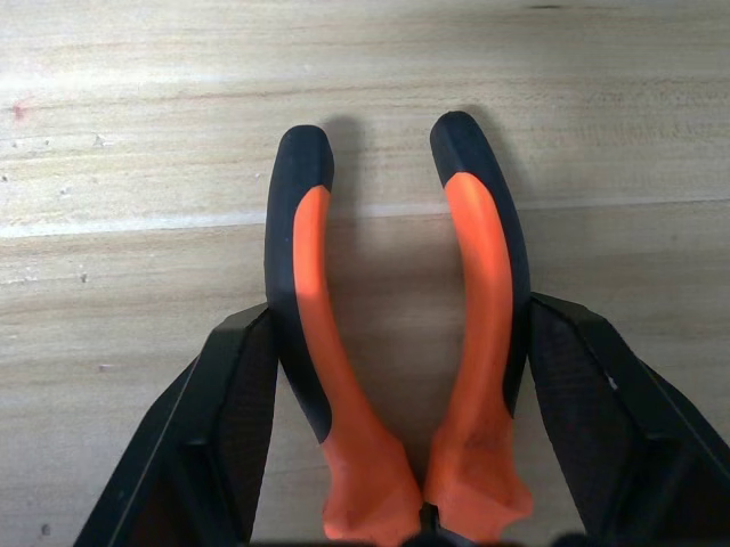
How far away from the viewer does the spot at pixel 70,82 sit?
12 cm
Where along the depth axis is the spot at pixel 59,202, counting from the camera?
11 cm
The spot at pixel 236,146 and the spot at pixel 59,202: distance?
5 cm
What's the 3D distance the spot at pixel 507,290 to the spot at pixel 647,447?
4 cm
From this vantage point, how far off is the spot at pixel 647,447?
6 cm
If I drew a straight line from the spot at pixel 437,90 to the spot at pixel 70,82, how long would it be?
10 cm
